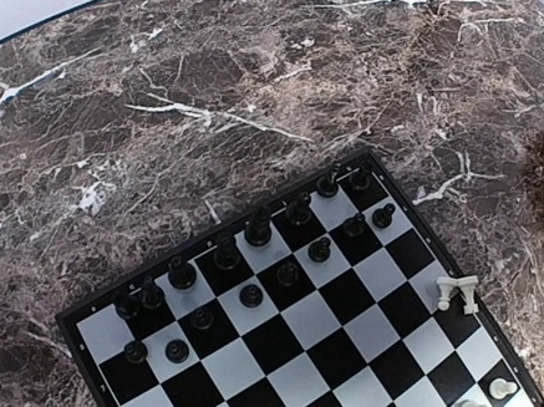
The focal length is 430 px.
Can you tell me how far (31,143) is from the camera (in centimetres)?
34.3

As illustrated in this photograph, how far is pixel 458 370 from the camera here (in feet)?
0.910

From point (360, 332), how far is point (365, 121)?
0.646 ft

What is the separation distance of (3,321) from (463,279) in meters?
0.352

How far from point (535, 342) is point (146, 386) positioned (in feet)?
1.042

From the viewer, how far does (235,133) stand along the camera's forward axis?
14.38 inches

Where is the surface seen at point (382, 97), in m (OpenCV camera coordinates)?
(0.108, -0.105, 0.403)

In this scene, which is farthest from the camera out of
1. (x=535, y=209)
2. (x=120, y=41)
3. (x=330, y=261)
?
(x=120, y=41)

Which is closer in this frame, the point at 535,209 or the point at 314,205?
the point at 314,205

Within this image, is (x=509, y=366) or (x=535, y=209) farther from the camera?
(x=535, y=209)

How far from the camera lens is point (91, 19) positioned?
416 millimetres

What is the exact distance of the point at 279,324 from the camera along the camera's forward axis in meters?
0.281

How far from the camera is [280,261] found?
301mm

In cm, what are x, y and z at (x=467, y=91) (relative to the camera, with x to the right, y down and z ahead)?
(21.2, -12.5, 42.4)

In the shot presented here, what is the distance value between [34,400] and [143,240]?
14.8 centimetres

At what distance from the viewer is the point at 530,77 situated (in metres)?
0.455

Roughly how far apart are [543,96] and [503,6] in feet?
0.572

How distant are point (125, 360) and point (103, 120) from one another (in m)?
0.211

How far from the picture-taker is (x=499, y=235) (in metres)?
0.349

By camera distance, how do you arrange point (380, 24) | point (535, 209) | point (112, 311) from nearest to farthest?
point (112, 311)
point (535, 209)
point (380, 24)

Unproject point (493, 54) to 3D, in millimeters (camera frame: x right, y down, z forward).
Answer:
(273, -190, 463)

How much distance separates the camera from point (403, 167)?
0.368m

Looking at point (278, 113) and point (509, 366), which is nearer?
point (509, 366)
